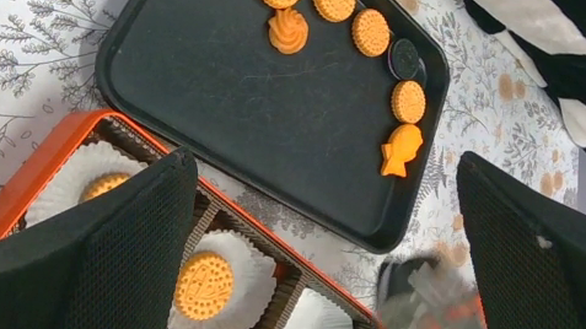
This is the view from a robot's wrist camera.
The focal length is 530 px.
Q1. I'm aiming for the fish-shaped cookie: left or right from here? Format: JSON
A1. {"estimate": "right"}

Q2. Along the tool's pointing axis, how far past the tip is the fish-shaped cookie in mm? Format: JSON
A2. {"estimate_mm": 226}

